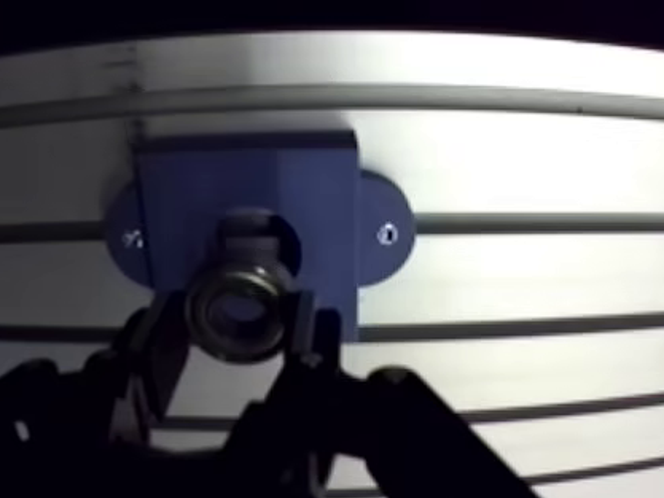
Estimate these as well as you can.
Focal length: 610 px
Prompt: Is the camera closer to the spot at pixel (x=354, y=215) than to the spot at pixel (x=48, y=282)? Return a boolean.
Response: true

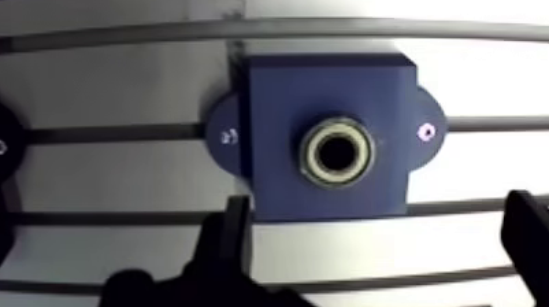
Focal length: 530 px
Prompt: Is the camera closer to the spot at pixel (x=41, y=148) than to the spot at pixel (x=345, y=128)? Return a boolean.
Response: false

